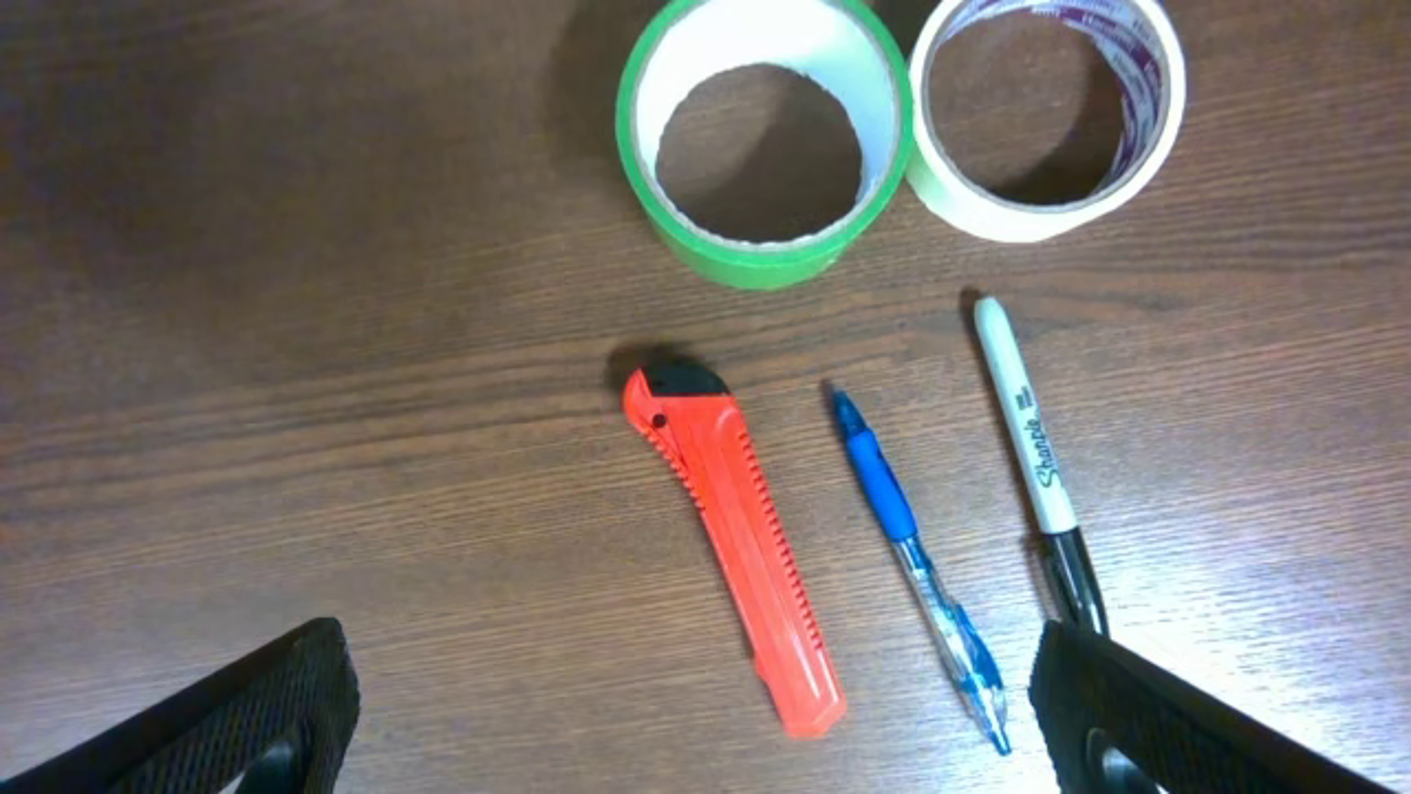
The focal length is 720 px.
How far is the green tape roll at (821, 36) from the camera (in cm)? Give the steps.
Real size ≈ 8.8 cm
Edges: (618, 144), (911, 144)
Size in the image = 911 - 618 = 293 px
Depth = focal length * real size / size in the image = 720 * 8.8 / 293 = 21.6 cm
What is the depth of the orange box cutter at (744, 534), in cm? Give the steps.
Real size ≈ 14.3 cm
Edges: (659, 365), (837, 718)
Size in the image = sqrt((837 - 659)^2 + (718 - 365)^2) = 395 px
Depth = focal length * real size / size in the image = 720 * 14.3 / 395 = 26.1 cm
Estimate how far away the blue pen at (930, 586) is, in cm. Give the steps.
Real size ≈ 14.3 cm
Edges: (833, 391), (1009, 743)
Size in the image = sqrt((1009 - 833)^2 + (743 - 391)^2) = 394 px
Depth = focal length * real size / size in the image = 720 * 14.3 / 394 = 26.1 cm
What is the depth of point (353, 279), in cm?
27.2
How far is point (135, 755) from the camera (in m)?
0.060
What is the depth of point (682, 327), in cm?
26.6
